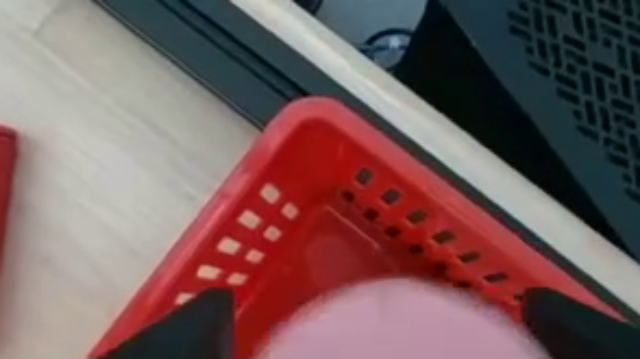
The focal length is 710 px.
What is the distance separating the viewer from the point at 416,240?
16.0cm

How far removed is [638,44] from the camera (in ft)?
1.54

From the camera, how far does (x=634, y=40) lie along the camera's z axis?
0.47m

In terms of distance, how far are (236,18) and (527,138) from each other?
1.121ft

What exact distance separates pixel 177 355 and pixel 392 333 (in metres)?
0.03

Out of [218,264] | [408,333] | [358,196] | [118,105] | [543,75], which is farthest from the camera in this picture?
[543,75]

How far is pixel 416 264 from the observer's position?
0.574 ft

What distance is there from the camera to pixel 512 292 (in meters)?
0.14

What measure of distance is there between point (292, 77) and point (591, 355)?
0.349 feet

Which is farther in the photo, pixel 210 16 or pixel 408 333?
pixel 210 16

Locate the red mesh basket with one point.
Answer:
[327, 181]

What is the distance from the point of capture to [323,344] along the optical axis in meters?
0.08

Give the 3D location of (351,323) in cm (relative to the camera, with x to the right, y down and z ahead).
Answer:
(0.4, 1.7, 8.3)

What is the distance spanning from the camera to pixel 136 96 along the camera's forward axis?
0.19 m

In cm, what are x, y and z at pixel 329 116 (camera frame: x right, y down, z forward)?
(0.2, -1.1, 13.0)

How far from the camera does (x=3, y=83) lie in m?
0.19

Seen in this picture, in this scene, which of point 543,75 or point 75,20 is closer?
point 75,20

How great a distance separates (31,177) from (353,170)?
0.304 ft
